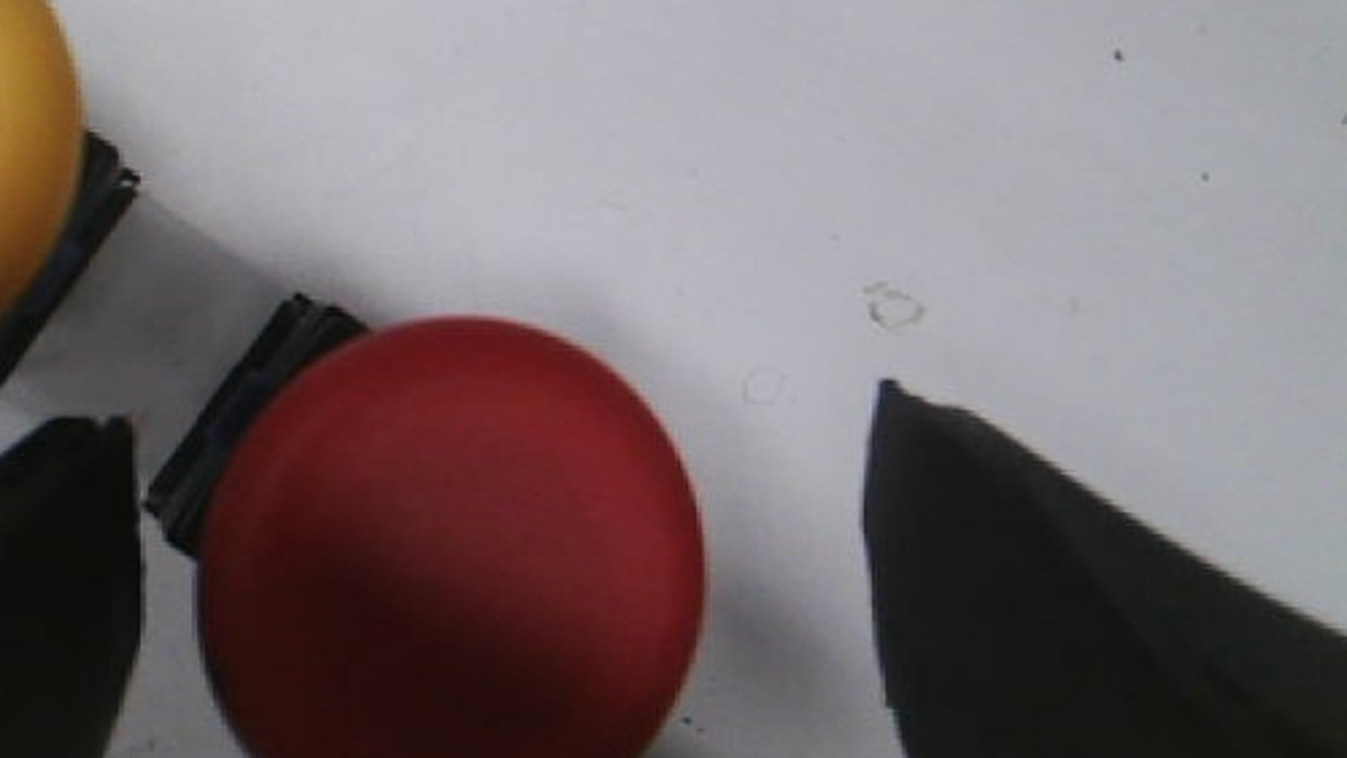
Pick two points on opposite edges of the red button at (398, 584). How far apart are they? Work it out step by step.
Actual span ≈ 3.8 cm
Edges: (201, 584), (703, 584)
Span in the image = 703 − 201 = 502 px
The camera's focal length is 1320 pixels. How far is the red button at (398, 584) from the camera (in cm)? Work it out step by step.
Distance = focal length × actual span ÷ span in the image = 1320 × 3.8 ÷ 502 = 10.0 cm
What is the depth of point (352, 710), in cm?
9.4
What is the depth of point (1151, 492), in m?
0.200
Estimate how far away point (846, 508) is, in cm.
18.7
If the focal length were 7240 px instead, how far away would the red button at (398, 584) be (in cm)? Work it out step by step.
Distance = focal length × actual span ÷ span in the image = 7240 × 3.8 ÷ 502 = 54.8 cm
